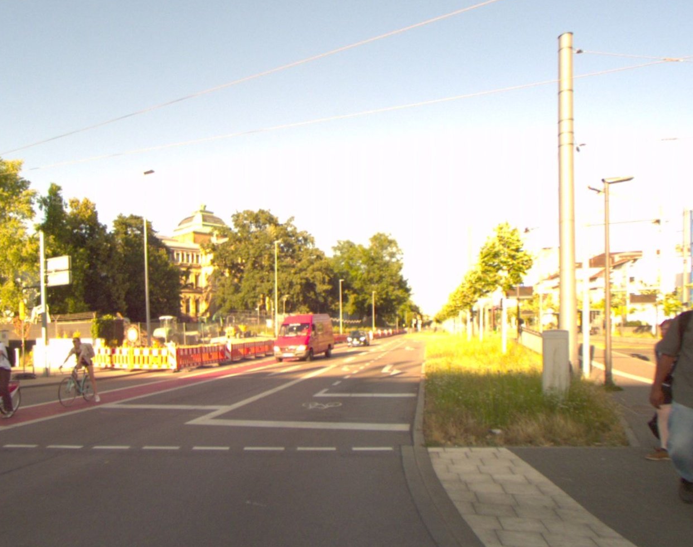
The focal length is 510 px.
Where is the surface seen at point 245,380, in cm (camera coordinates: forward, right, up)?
(1653, -347, -358)

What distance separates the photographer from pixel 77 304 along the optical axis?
167 feet

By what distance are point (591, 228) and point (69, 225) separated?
174 feet

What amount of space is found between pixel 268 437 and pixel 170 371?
14807 millimetres

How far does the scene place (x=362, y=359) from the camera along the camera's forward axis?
26024mm

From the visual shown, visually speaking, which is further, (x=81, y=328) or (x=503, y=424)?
(x=81, y=328)

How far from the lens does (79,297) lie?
5675 cm

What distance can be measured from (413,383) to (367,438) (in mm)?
7437

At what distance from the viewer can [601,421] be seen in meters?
8.08

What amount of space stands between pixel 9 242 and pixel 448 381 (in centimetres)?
3936

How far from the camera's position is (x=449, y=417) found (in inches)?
317

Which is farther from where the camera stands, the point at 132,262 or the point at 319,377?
the point at 132,262

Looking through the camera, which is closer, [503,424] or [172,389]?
[503,424]

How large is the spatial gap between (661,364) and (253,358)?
90.0ft

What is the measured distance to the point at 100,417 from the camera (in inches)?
370

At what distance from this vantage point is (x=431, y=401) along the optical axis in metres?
10.4

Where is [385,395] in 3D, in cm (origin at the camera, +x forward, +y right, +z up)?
(1235, 82, -293)

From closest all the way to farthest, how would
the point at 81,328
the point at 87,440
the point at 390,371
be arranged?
1. the point at 87,440
2. the point at 390,371
3. the point at 81,328

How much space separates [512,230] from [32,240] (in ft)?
125

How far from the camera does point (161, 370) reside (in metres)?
22.0

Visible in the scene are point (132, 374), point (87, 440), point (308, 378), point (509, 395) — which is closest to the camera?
point (87, 440)

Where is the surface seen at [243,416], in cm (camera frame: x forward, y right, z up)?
(931, -201, -273)

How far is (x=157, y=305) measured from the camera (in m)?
63.0
